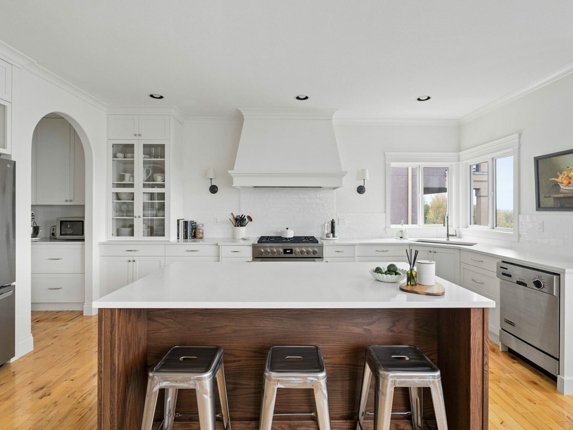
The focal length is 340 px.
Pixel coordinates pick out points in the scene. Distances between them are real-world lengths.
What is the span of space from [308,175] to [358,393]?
2861mm

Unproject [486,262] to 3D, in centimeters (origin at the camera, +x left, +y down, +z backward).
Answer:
(-199, 47, -333)

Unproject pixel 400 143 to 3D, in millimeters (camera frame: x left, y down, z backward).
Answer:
(-1654, -1038, -4862)

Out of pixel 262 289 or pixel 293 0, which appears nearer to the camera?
pixel 262 289

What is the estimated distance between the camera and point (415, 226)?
4.90 meters

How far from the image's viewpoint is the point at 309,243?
416 cm

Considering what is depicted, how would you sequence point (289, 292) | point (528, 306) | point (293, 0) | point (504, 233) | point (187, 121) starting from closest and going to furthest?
1. point (289, 292)
2. point (293, 0)
3. point (528, 306)
4. point (504, 233)
5. point (187, 121)

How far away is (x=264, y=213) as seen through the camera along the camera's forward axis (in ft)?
15.8

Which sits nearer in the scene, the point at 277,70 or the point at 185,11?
the point at 185,11

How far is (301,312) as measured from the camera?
6.13 ft

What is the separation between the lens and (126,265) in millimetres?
4180

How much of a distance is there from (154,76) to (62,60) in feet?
2.47

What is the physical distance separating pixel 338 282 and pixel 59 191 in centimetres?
409

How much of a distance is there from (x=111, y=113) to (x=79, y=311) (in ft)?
8.25

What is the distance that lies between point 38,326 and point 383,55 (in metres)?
4.41

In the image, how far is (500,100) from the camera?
3835 millimetres

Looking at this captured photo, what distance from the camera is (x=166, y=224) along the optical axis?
4317mm

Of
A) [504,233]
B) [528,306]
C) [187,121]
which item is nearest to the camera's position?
[528,306]

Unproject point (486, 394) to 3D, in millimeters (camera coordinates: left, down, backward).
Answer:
(-922, 826, -1546)

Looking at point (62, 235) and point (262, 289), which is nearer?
point (262, 289)

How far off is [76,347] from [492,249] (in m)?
4.21

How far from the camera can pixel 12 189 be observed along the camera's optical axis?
9.03 feet

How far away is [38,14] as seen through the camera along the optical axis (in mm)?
2271
